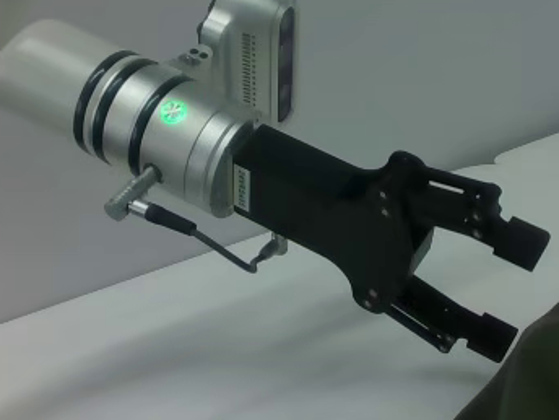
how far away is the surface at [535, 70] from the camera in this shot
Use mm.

990 mm.

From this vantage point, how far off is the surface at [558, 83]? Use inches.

39.5 in.

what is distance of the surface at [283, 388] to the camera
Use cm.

54.6 cm.

